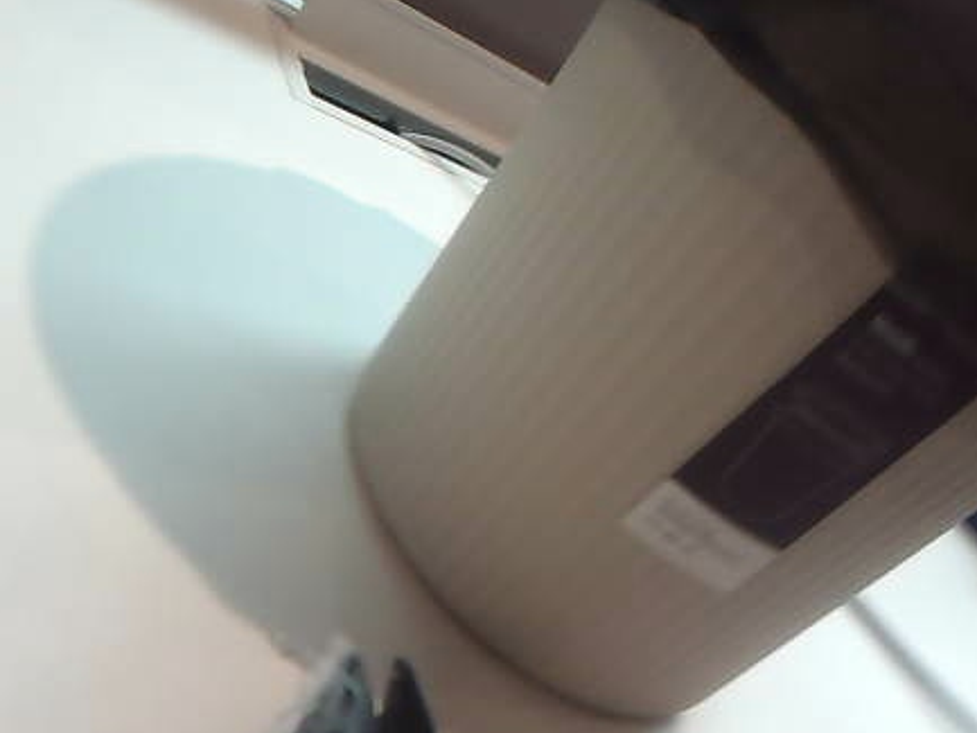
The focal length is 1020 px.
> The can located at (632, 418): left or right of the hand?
I'd say right.
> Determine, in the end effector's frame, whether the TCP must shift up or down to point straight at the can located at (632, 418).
Move the gripper down.
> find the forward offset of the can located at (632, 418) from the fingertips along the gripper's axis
17.6 centimeters or so.
